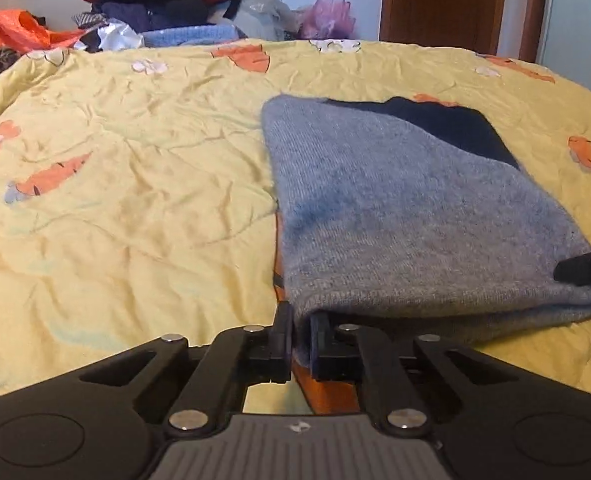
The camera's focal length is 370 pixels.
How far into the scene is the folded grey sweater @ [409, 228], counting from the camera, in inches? Looks like 7.8 inches.
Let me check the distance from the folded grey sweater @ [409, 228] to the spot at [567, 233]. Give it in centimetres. About 11.3 centimetres, straight-line.
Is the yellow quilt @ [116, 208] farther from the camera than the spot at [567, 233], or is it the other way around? Looks like the yellow quilt @ [116, 208].
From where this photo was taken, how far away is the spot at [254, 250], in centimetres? Approximately 21.8 centimetres.
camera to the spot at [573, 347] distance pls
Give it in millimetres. I'd say 159 millimetres.
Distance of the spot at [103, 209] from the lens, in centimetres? 23.8 centimetres or so.
